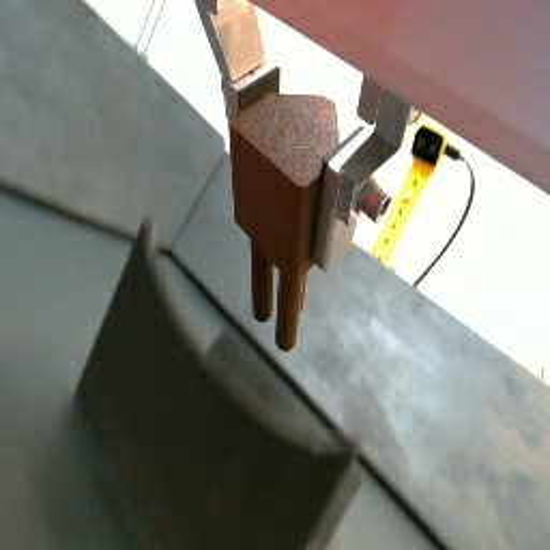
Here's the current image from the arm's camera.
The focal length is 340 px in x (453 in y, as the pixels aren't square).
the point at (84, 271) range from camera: 27 cm
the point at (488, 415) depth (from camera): 34 cm
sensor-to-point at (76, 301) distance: 23 cm
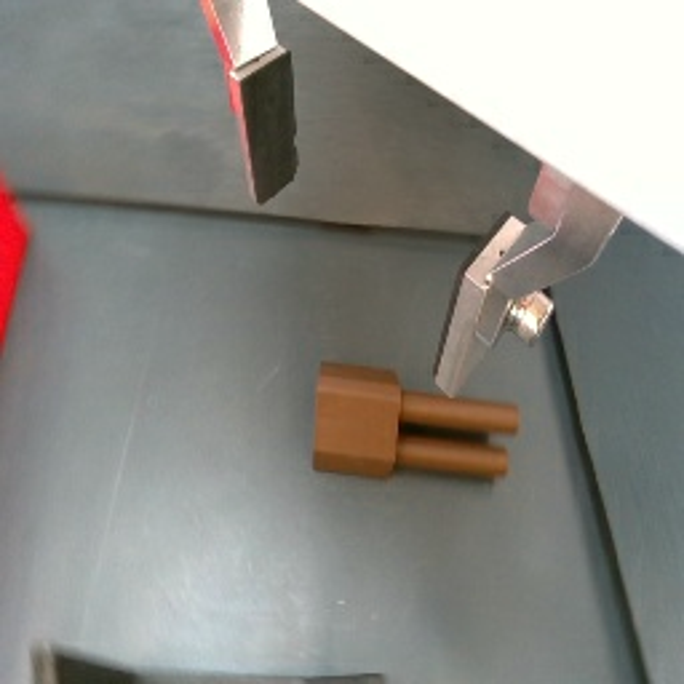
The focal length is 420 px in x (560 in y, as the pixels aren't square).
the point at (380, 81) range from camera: 27 cm
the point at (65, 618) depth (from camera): 19 cm
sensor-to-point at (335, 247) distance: 29 cm
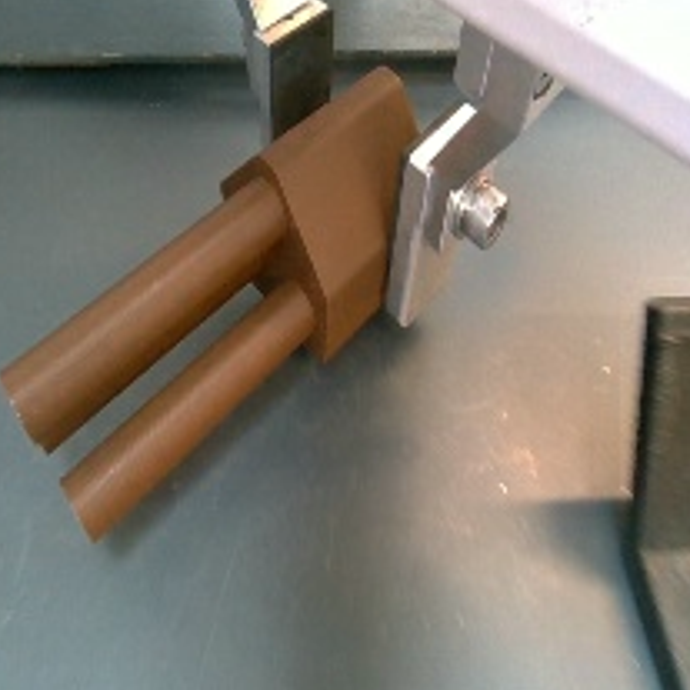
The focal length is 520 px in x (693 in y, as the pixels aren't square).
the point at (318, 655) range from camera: 11 cm
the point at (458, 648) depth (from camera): 11 cm
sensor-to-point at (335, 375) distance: 14 cm
